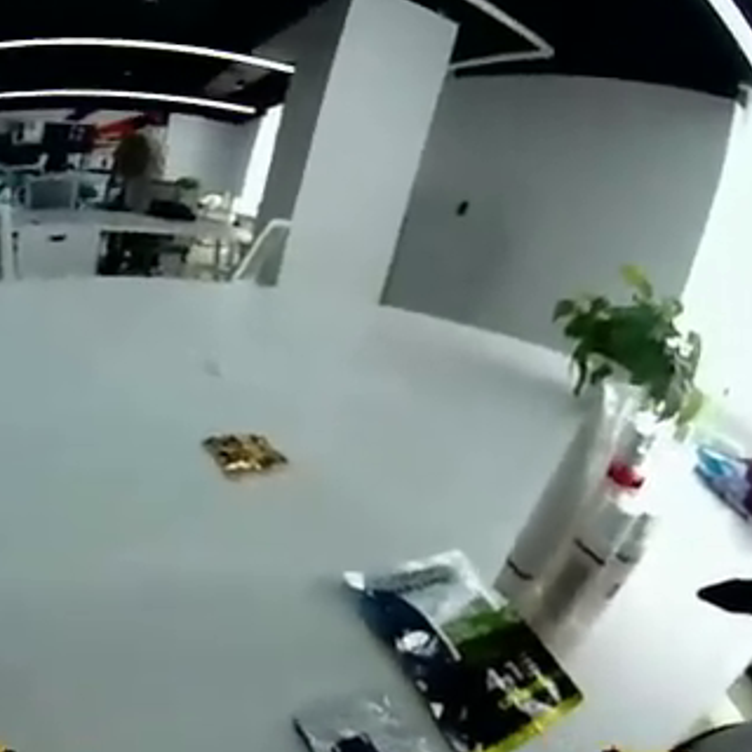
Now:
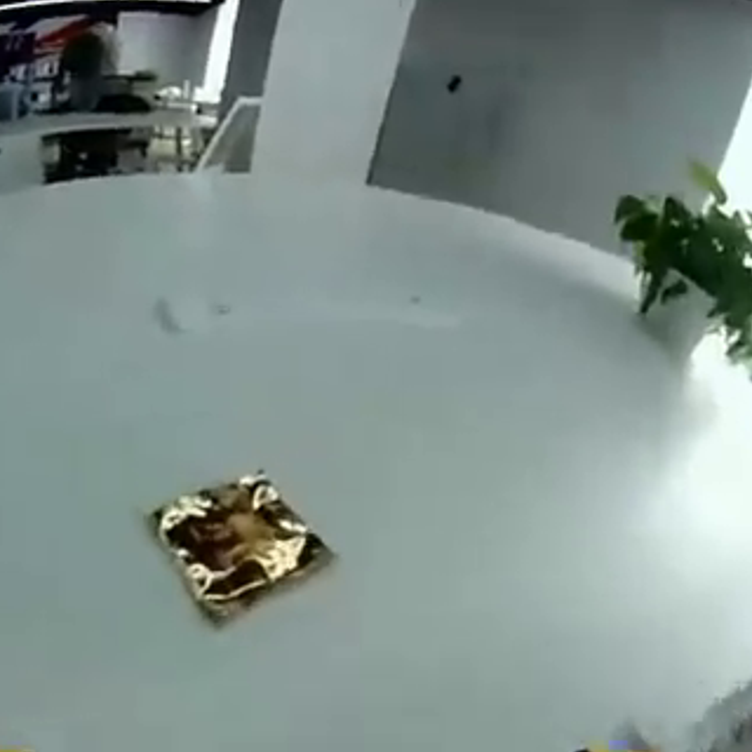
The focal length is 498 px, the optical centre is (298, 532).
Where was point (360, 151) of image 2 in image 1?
[375, 273]
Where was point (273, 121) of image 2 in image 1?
[300, 239]
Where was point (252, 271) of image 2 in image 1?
[268, 351]
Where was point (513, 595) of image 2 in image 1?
[391, 493]
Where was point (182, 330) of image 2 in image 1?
[224, 375]
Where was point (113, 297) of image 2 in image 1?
[183, 354]
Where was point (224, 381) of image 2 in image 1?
[247, 399]
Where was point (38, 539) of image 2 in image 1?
[148, 440]
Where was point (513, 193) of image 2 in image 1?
[508, 312]
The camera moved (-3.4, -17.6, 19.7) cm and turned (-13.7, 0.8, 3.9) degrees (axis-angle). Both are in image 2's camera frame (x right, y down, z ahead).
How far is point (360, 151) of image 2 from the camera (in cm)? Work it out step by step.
Same point in image 1: (375, 273)
Lens distortion: too large to triangulate
Depth ≈ 216.8 cm
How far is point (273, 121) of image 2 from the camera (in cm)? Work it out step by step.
Same point in image 1: (300, 239)
Lens distortion: too large to triangulate
Depth ≈ 186.5 cm
